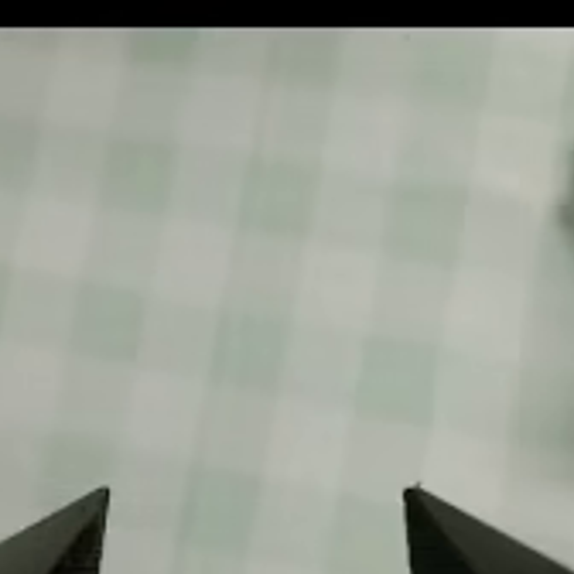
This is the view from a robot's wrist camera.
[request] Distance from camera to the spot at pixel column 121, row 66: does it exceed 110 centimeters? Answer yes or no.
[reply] No
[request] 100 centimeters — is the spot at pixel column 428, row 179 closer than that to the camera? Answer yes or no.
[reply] Yes
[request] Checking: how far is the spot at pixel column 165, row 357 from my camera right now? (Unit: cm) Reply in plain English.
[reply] Maybe 41.2 centimeters.
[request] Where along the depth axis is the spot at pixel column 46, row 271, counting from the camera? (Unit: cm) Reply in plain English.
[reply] I'd say 42.5 centimeters.
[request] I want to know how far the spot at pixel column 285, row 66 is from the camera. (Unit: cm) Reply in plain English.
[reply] 43.7 centimeters, roughly.
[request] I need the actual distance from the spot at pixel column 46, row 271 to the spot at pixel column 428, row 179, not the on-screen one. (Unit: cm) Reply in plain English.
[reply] Approximately 21.1 centimeters.
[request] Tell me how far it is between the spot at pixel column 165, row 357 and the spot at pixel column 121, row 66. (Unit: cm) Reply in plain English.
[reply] Straight line: 16.4 centimeters.
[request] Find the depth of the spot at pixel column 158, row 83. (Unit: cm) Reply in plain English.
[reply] Somewhere near 44.0 centimeters.
